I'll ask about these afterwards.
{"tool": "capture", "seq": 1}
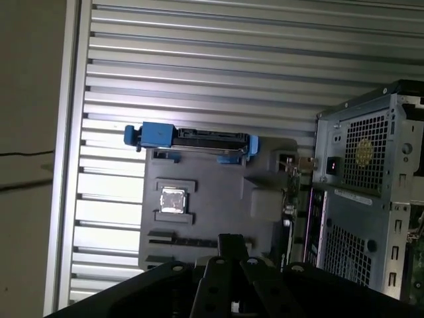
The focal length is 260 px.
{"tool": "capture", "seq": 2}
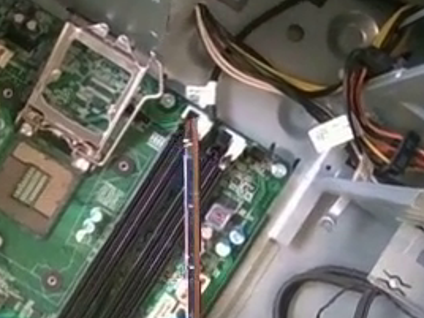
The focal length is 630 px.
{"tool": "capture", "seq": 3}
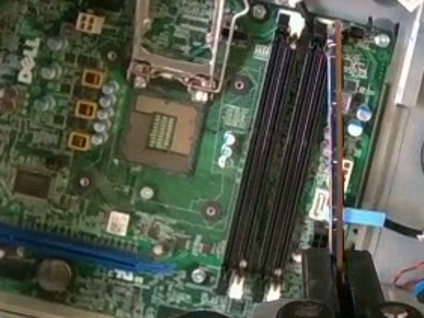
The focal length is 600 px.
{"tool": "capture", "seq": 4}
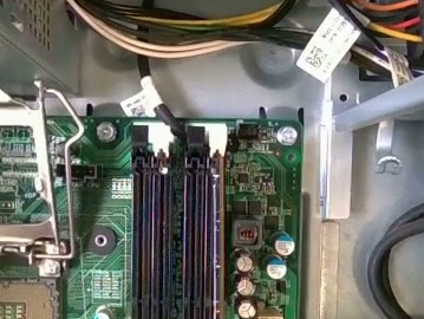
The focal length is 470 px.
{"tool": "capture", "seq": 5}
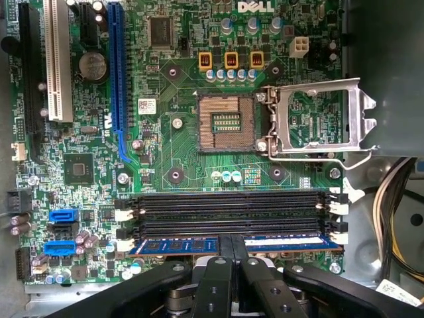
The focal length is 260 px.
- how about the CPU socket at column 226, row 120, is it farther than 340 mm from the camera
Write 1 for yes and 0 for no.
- 0
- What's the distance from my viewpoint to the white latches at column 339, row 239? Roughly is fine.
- 180 mm
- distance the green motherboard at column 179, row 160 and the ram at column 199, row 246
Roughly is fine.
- 63 mm
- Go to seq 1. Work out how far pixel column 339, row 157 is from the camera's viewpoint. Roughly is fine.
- 330 mm
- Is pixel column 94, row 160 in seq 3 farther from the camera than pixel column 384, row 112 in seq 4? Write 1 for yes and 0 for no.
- 1
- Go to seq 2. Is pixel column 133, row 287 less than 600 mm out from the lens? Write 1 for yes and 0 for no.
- 1
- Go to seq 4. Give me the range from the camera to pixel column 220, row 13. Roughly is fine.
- 202 mm
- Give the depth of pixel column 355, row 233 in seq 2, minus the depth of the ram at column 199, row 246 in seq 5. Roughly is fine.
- 190 mm
